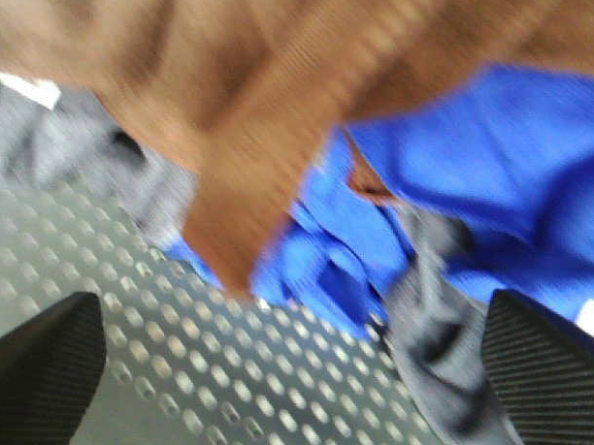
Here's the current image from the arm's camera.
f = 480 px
### What is the distance between the camera and point column 196, row 297?
Close to 22.8 centimeters.

### How much distance separates the camera from point column 204, row 47?
15.4 centimeters from the camera.

### Compared with point column 57, row 141, is point column 25, row 386 closer to the camera? (Y/N)
Y.

### Please tell me the depth of point column 215, row 167 as seen from the camera.
Its depth is about 12.1 centimeters.

